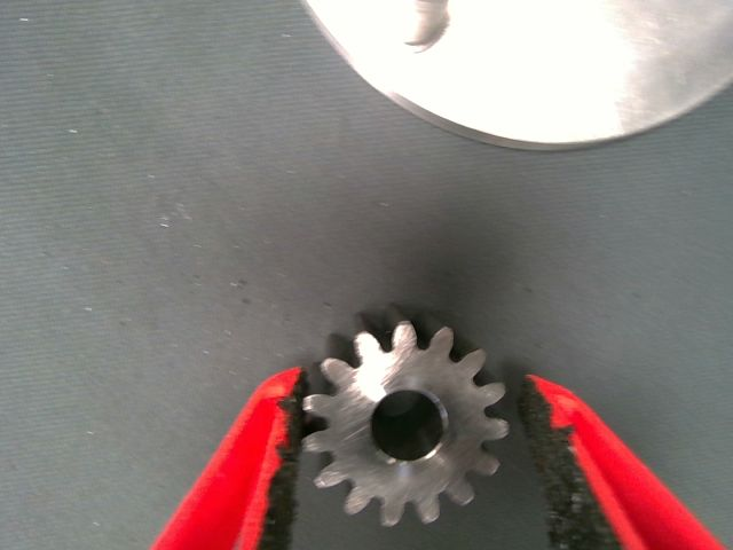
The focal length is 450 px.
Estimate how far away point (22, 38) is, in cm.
9.9
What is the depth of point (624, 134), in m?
0.106
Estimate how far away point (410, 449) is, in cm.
9.0
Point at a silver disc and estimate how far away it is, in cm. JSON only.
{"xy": [515, 73], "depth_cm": 10.2}
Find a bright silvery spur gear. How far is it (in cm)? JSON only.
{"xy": [428, 417], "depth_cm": 9.3}
